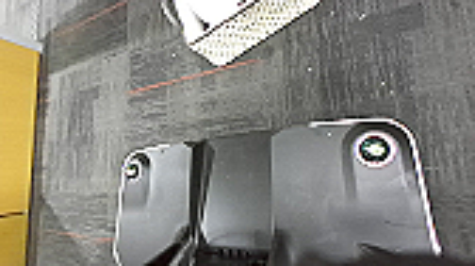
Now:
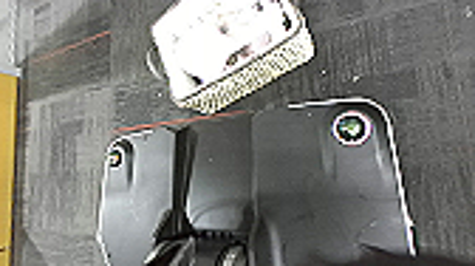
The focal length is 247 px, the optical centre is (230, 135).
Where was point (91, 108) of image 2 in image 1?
[108, 74]
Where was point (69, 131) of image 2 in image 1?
[86, 98]
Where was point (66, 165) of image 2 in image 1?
[83, 130]
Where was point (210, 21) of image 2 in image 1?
out of view
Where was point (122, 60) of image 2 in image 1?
[139, 27]
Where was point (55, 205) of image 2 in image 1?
[72, 168]
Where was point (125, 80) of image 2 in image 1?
[141, 44]
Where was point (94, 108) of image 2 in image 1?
[111, 74]
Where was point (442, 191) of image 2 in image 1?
[451, 115]
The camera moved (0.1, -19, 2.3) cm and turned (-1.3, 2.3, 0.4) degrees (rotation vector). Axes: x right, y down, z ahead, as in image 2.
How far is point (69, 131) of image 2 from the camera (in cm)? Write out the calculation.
In image 1: (86, 98)
Lens distortion: small
With the camera's turn undone = (86, 98) rotated by (1.3, -2.3, -0.4) degrees = (72, 92)
Parallax in y = 92 − 131 = -39 px
Pixels from centre = 92 − 135 = -43 px
Depth = (focal length × move down − pixels from centre × move ahead) ÷ parallax = (247 × (-19) − (-43) × 2.3) ÷ (-39) = (-4693 − (-98.9)) ÷ (-39) = -4594.1 ÷ (-39) = 117.8 cm
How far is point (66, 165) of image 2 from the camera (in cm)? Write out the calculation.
In image 1: (83, 130)
Lens distortion: small
With the camera's turn undone = (83, 130) rotated by (1.3, -2.3, -0.4) degrees = (69, 125)
Parallax in y = 125 − 165 = -40 px
Pixels from centre = 125 − 135 = -10 px
Depth = (focal length × move down − pixels from centre × move ahead) ÷ parallax = (247 × (-19) − (-10) × 2.3) ÷ (-40) = (-4693 − (-23)) ÷ (-40) = -4670 ÷ (-40) = 116.8 cm
